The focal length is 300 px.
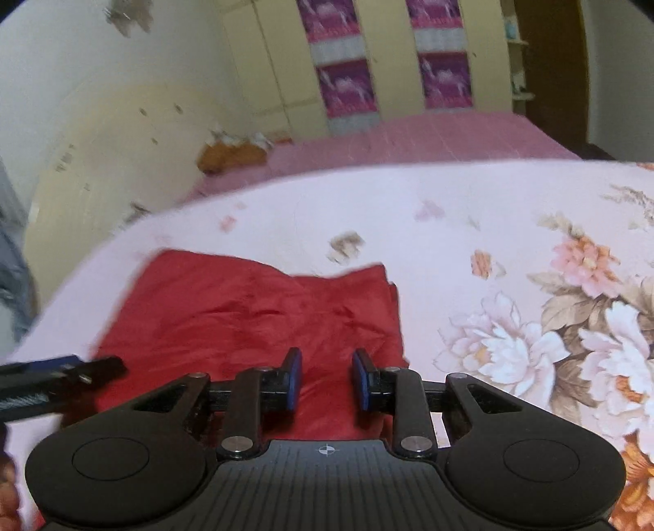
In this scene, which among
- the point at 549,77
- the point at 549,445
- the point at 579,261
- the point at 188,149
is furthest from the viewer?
the point at 549,77

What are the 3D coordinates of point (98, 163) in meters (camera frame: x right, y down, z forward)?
(-0.824, -0.424, 0.801)

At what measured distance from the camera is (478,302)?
0.230 metres

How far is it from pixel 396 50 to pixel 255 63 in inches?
40.11

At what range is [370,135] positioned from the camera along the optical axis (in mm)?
1491

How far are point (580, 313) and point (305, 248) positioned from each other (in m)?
0.284

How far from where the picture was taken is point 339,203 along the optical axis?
399 millimetres

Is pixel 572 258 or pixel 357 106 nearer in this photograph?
pixel 572 258

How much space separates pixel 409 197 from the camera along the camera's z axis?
38.0cm

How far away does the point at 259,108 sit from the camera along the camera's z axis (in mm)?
2013

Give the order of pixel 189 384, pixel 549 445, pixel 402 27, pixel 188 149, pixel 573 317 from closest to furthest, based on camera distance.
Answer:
pixel 549 445
pixel 189 384
pixel 573 317
pixel 188 149
pixel 402 27

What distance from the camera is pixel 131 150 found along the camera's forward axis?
95.9 centimetres

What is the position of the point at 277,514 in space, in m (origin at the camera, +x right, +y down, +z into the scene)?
(-0.008, 0.038, 0.039)

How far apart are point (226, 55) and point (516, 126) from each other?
194.0cm

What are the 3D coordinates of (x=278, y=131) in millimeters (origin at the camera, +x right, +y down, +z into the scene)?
(-385, -1156, 2131)

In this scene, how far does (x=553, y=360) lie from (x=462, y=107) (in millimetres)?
2285

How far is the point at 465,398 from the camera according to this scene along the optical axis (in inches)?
2.93

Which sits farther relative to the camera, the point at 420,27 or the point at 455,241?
the point at 420,27

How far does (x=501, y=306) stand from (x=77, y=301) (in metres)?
0.579

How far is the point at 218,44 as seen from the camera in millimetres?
1537

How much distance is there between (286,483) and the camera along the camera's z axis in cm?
4.7

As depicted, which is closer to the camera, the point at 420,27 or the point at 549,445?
the point at 549,445

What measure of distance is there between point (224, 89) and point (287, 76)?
19.39 inches
